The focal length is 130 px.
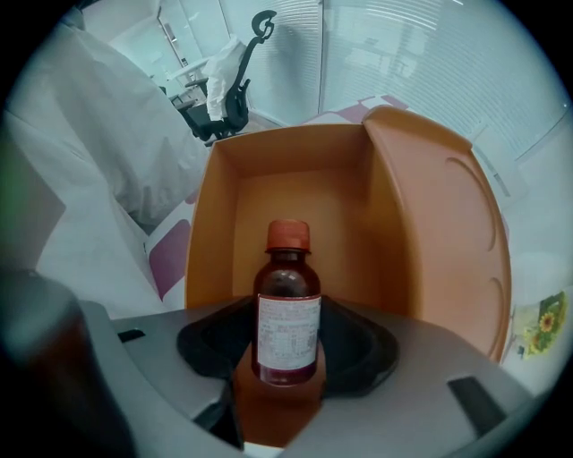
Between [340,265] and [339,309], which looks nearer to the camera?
[339,309]

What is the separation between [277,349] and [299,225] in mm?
80

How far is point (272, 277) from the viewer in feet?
0.260

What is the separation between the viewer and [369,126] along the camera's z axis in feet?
0.313

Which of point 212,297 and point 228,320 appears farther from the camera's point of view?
point 212,297

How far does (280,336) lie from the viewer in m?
0.068

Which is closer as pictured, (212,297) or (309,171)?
(212,297)

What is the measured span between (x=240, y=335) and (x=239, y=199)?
0.142 m

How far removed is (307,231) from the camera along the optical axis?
9.3 centimetres

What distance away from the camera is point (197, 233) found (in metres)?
0.096

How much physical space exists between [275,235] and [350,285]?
89 mm

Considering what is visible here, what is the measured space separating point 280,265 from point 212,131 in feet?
3.109

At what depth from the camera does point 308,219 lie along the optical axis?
0.141 m

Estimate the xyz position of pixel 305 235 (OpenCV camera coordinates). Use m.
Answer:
(0.012, 0.004, 0.090)

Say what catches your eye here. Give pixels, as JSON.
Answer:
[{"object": "small brown glass bottle", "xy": [287, 313]}, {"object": "orange cardboard box", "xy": [295, 193]}]

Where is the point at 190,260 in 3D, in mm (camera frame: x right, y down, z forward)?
(-73, 24, 87)

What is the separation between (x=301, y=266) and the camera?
0.279ft

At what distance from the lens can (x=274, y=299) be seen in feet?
0.239
